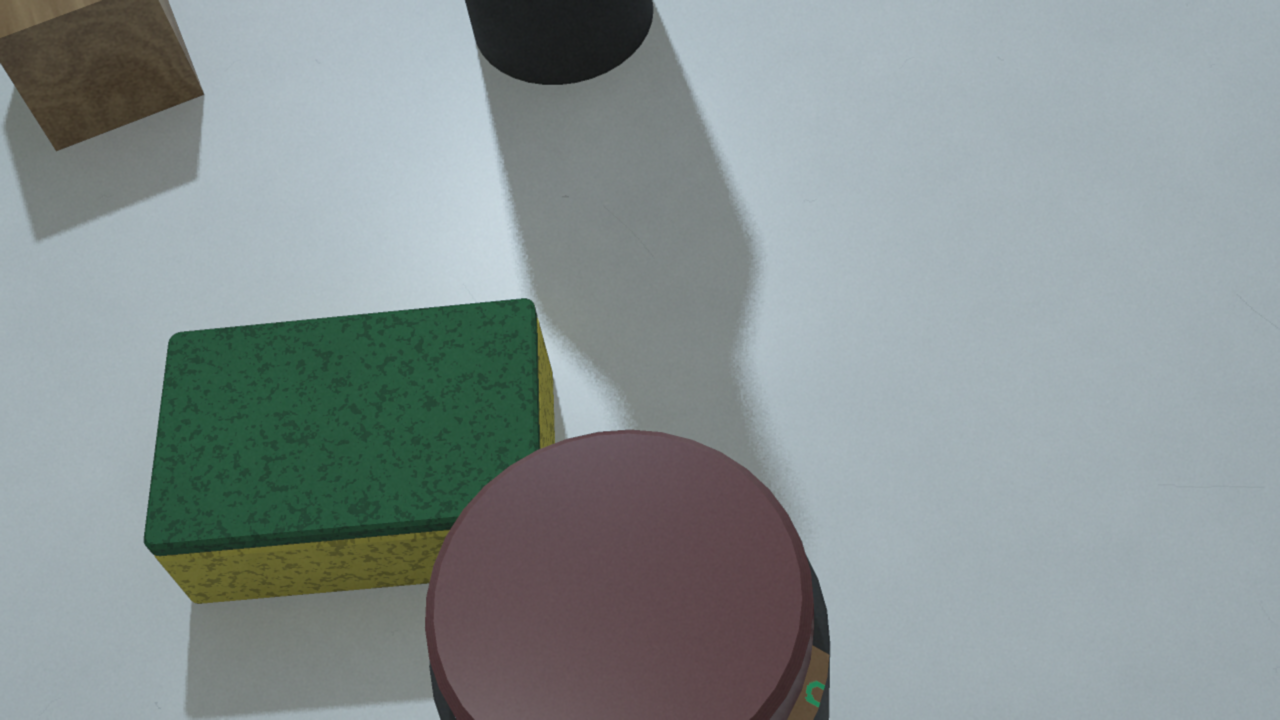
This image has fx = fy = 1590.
depth from camera for the sponge at (338, 444)
I need it in millimetres. Answer: 401
depth from camera for point (1098, 232)
I need it in millimetres. Answer: 458
depth from camera for point (292, 406)
I need it in millimetres. Answer: 409
depth from camera for point (658, 461)
I need it in millimetres. Answer: 291
depth from camera for point (19, 86)
I need it in millimetres. Answer: 487
depth from camera for point (457, 543)
I need it in millimetres. Answer: 286
